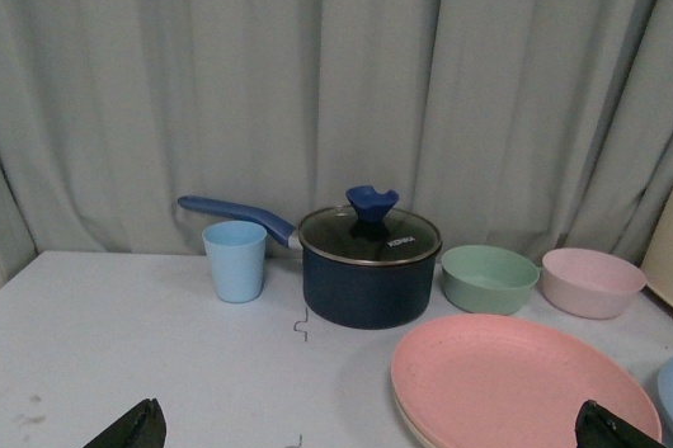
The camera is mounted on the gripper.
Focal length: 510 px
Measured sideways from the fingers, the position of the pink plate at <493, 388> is one hundred sixty-three millimetres to the right.
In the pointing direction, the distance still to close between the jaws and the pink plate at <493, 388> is two hundred ninety-six millimetres.
